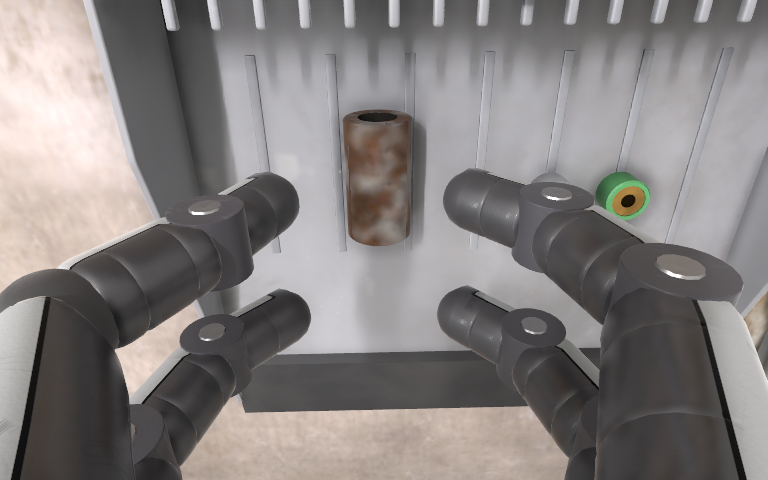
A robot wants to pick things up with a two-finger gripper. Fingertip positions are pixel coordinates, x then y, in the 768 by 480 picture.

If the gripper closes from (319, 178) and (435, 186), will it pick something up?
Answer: Yes

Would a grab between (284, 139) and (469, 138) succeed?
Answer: Yes

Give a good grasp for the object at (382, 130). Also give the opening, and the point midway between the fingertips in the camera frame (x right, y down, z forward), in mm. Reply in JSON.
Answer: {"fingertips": [[319, 170], [435, 169]], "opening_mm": 47, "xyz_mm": [-3, -28, 195]}

